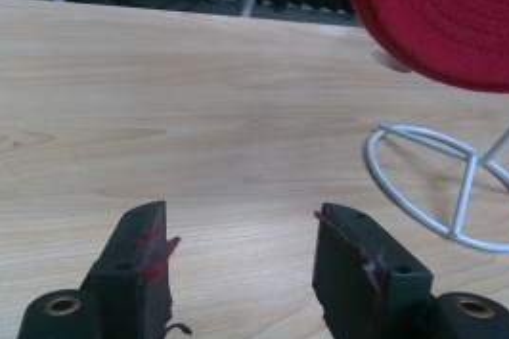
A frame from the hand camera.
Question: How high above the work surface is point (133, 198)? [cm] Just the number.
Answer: 0

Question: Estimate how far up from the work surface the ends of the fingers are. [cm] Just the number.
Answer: 9

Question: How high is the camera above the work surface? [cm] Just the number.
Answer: 16

